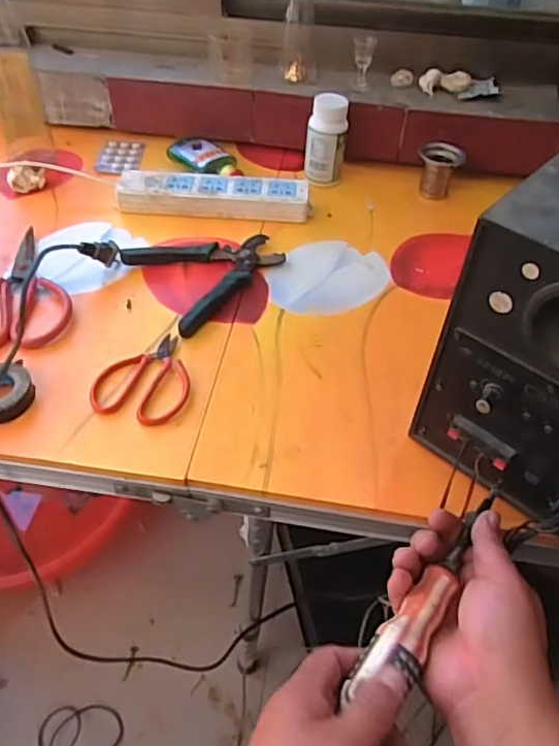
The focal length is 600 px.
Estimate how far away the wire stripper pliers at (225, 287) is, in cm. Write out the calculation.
Opposite edges: (179, 337), (283, 253)
Real size parallel to the image plane ~ 14.5 cm
Size in pixels = sqrt((283 - 179)**2 + (337 - 253)**2) = 134 px
Distance from the camera = focal length * real size / size in pixels = 600 * 14.5 / 134 = 64.9 cm
